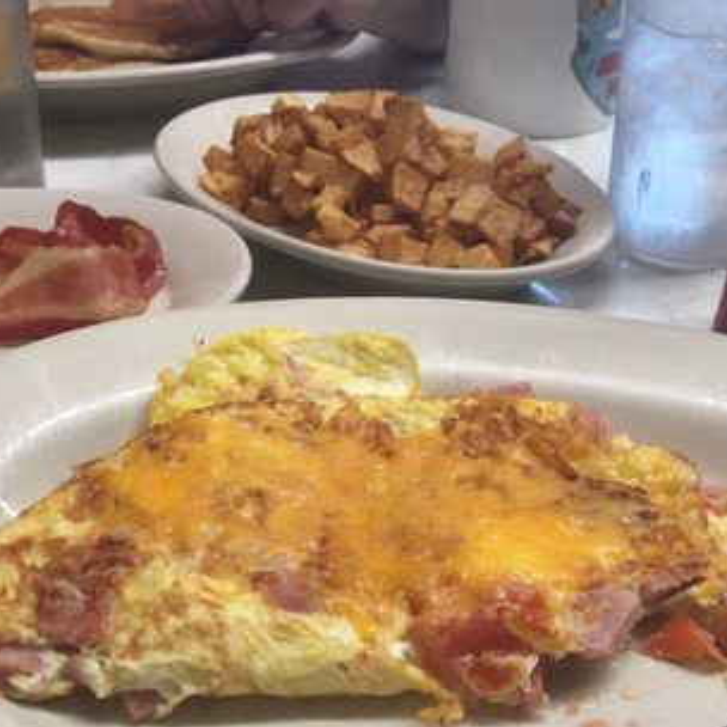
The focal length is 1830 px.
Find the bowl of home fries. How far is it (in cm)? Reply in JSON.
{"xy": [386, 190], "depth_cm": 75.9}
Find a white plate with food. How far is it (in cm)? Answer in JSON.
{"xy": [161, 75], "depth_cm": 87.6}
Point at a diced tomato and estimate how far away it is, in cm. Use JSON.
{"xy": [687, 644], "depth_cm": 55.4}
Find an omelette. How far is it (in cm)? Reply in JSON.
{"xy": [314, 560], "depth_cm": 53.7}
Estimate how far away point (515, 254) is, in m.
0.730
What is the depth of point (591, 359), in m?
0.640
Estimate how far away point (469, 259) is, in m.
0.712
